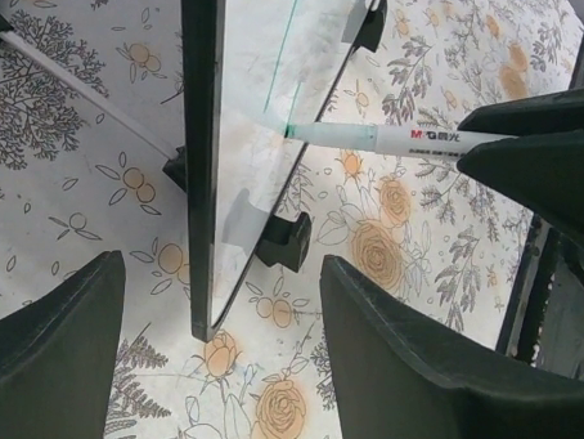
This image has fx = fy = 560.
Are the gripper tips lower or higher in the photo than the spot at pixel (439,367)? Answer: higher
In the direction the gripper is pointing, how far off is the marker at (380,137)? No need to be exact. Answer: 2 inches
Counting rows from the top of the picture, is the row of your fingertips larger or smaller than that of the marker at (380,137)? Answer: larger
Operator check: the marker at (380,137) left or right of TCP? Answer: right
